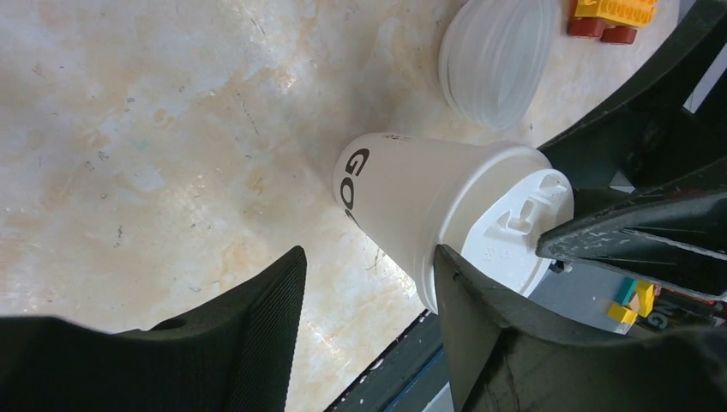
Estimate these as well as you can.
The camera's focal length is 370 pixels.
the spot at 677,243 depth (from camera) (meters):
0.16
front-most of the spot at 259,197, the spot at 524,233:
spot at 524,233
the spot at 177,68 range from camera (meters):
0.17
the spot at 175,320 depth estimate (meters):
0.08
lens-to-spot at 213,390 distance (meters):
0.06
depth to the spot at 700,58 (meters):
0.17
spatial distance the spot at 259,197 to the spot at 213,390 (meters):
0.16
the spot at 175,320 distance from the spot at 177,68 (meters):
0.14
